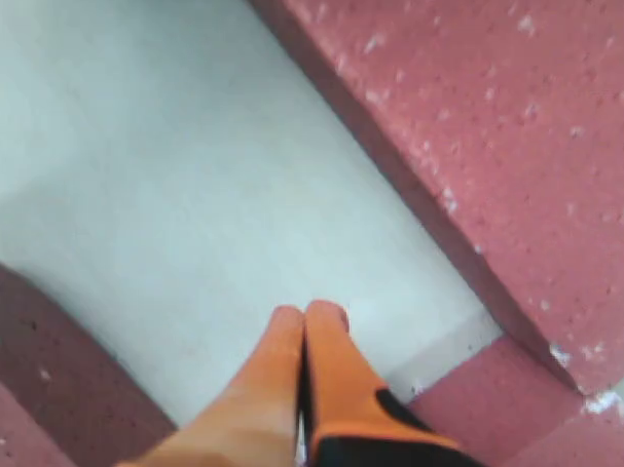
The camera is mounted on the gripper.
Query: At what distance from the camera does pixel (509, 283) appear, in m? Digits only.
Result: 0.127
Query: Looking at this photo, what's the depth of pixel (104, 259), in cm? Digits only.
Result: 16.6
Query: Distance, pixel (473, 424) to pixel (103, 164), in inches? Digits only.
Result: 5.5
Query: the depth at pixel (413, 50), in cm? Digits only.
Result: 11.5
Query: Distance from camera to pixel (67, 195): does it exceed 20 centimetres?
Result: No
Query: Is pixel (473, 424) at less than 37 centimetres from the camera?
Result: Yes
